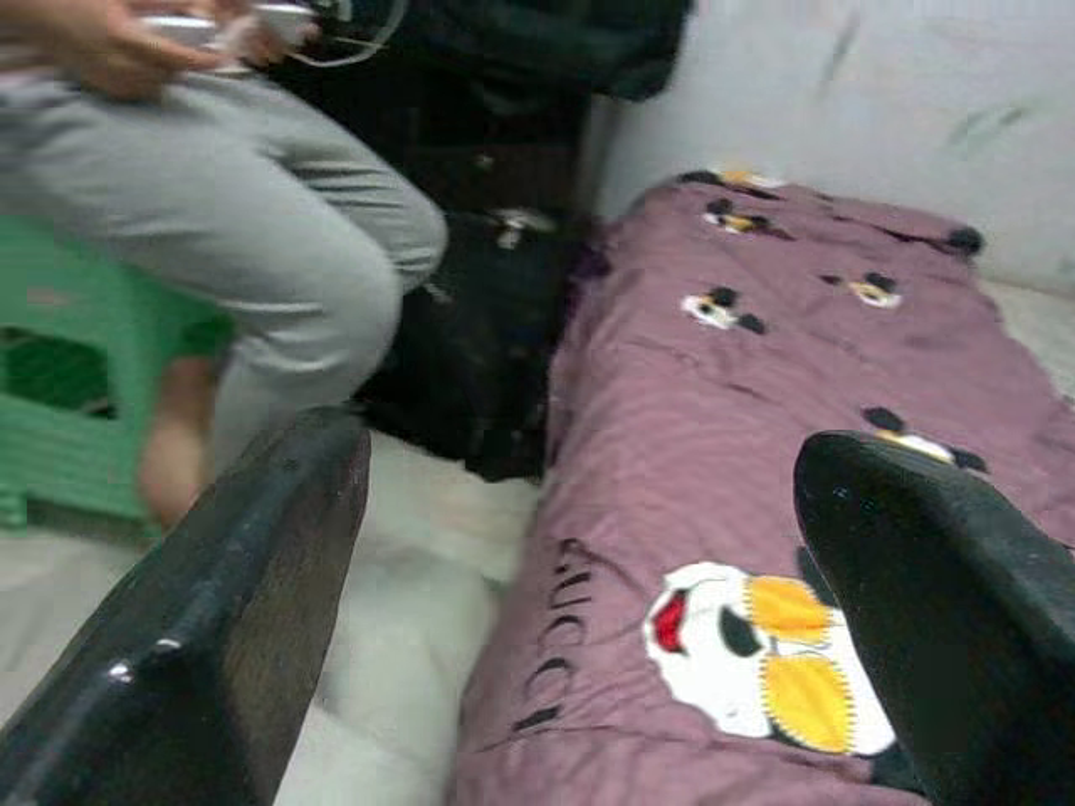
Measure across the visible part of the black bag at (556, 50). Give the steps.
True size ≈ 36.0 cm
Edges: (435, 50), (676, 50)
Apparent size = 676 - 435 = 241 px
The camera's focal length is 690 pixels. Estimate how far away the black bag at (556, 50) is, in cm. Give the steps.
Distance = focal length × true size / apparent size = 690 × 36.0 / 241 = 103.1 cm
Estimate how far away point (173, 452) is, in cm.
85.3
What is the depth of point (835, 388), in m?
0.83
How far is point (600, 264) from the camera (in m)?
1.28
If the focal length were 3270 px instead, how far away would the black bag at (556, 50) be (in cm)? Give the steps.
Distance = focal length × true size / apparent size = 3270 × 36.0 / 241 = 488.5 cm
